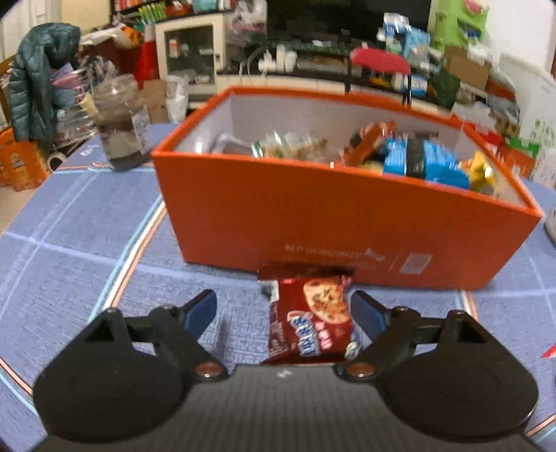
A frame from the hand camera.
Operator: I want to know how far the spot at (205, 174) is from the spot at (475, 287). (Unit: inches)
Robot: 9.8
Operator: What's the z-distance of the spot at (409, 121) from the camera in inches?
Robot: 10.1
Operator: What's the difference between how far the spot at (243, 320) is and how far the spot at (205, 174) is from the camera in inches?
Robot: 1.4
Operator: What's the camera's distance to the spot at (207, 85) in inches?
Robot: 54.4
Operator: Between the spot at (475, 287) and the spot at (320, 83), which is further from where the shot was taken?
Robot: spot at (320, 83)
